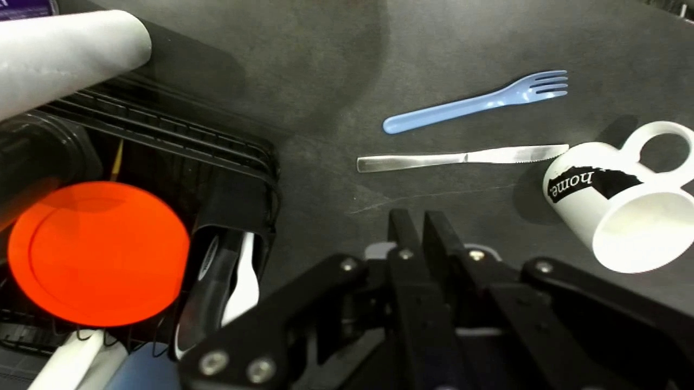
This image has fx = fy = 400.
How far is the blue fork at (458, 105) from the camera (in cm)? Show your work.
Actual size ≈ 17.8 cm
Edge pixels: (383, 123), (567, 80)
Apparent size = √((567 - 383)² + (123 - 80)²) = 189 px
Distance from the camera = focal length · actual size / apparent size = 400 · 17.8 / 189 = 37.7 cm
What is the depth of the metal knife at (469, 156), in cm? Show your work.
Actual size ≈ 21.7 cm
Edge pixels: (357, 164), (565, 151)
Apparent size = √((565 - 357)² + (164 - 151)²) = 208 px
Distance from the camera = focal length · actual size / apparent size = 400 · 21.7 / 208 = 41.7 cm
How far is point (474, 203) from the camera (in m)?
0.447
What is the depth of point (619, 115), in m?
0.396
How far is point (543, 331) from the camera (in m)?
0.087
